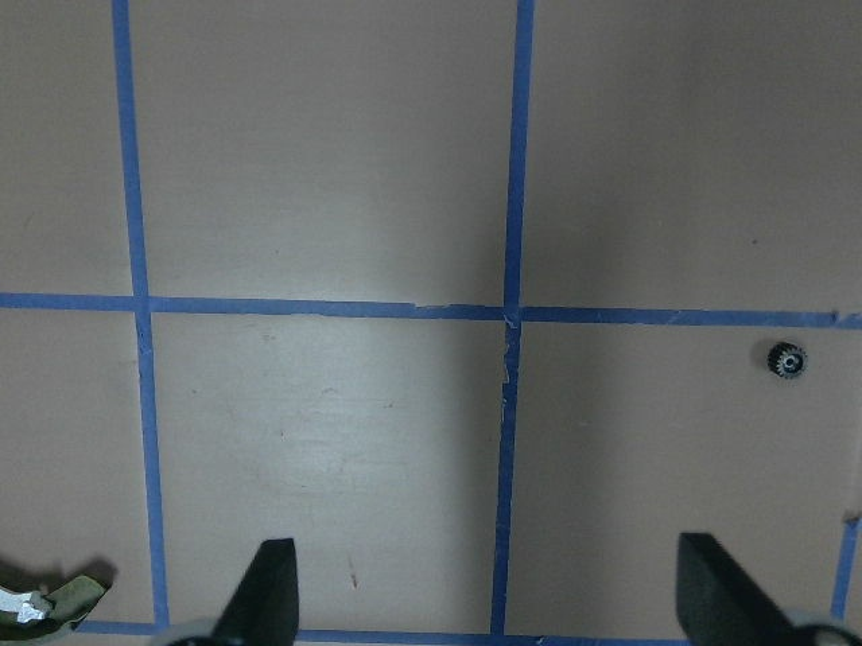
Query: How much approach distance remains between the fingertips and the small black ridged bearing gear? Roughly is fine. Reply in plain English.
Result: For the fingertips to be even with the small black ridged bearing gear, the arm must advance 24 cm.
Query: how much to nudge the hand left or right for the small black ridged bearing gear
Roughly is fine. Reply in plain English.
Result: Compared with the fingertips, the small black ridged bearing gear sits off to the side by 22 cm to the right.
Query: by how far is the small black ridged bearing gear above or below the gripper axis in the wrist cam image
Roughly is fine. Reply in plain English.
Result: In the end effector frame, the vertical misalignment between the approach axis and the small black ridged bearing gear is 1 cm up.
